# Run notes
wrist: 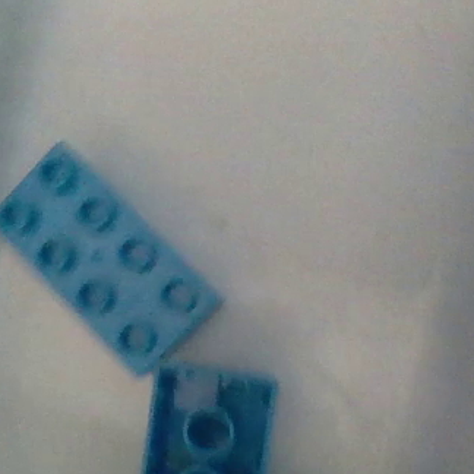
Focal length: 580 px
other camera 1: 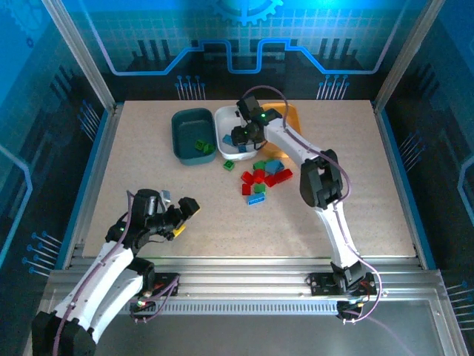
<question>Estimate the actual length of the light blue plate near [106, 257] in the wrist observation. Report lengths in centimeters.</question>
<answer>The longest side of the light blue plate near [106, 257] in the wrist observation is approximately 6.3 centimetres.</answer>
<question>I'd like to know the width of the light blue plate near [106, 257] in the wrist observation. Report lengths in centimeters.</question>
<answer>The light blue plate near [106, 257] in the wrist observation is roughly 3.1 centimetres across.</answer>
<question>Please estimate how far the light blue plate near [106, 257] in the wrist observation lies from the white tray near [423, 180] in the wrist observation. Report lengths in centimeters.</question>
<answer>As the crow flies, the light blue plate near [106, 257] in the wrist observation to the white tray near [423, 180] in the wrist observation is 9.4 centimetres.</answer>
